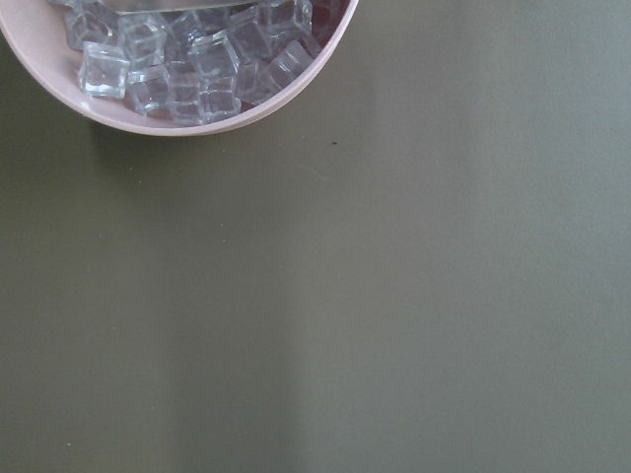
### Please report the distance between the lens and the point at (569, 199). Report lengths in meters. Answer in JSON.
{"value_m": 0.313}

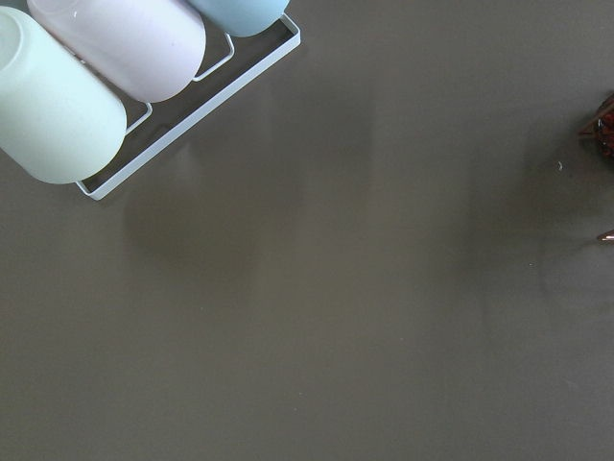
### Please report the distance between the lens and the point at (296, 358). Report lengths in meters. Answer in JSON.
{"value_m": 0.337}

